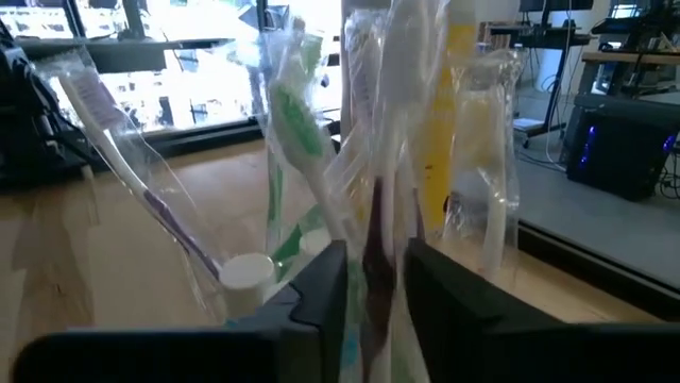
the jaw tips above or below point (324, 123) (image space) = below
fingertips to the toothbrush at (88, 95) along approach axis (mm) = 71
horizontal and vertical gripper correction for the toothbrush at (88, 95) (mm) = left by 134 and up by 41
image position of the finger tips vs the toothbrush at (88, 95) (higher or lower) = lower
